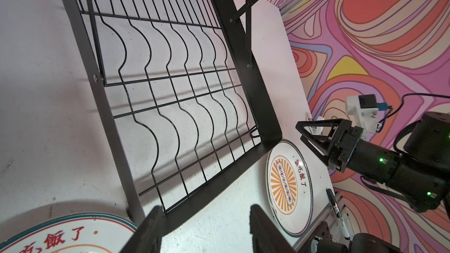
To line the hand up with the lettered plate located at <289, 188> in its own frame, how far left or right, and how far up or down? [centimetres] Shift 20.6 centimetres right and 24.5 centimetres down.
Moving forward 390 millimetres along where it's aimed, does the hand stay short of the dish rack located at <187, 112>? No
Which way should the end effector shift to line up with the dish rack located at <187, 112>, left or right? The dish rack located at <187, 112>? left.
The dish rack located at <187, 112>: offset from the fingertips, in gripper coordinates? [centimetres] You'd move 2.7 centimetres left, 2.4 centimetres down and 18.0 centimetres forward.
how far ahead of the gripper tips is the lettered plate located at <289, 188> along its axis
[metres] About 0.241 metres, forward only.
